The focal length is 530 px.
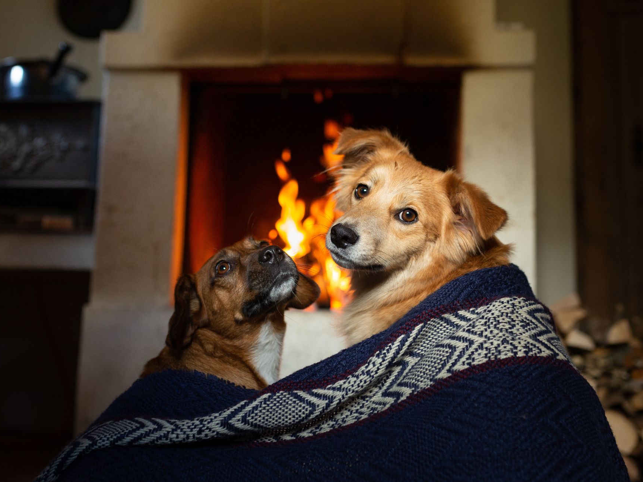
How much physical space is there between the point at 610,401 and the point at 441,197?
1.35m

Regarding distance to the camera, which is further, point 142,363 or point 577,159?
point 577,159

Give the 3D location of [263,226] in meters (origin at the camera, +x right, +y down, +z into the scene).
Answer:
(-0.32, -0.08, 2.88)

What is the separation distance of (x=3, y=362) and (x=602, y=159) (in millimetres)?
4178

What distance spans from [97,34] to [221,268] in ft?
9.61

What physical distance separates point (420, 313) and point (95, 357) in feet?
6.56

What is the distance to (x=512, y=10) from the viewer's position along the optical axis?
136 inches

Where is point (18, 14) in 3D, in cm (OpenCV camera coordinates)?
(-216, -161, 379)

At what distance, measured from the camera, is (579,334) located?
7.83 ft

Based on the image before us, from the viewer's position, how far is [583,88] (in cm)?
336

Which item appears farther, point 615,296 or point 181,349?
point 615,296

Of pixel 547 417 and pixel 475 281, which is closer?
pixel 547 417

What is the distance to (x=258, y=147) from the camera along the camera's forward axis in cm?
288

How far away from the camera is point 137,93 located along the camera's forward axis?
265cm

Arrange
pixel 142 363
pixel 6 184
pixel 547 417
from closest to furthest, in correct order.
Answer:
pixel 547 417, pixel 142 363, pixel 6 184

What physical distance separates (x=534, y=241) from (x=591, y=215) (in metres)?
1.15

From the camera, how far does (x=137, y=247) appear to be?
2566 millimetres

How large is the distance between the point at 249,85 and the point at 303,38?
39 cm

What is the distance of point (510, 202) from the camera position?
244 cm

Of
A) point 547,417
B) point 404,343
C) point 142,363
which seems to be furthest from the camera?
point 142,363

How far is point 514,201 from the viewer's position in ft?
8.02

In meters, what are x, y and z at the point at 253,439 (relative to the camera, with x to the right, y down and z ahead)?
(-0.12, 0.37, 0.97)

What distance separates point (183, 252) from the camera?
2.66 metres
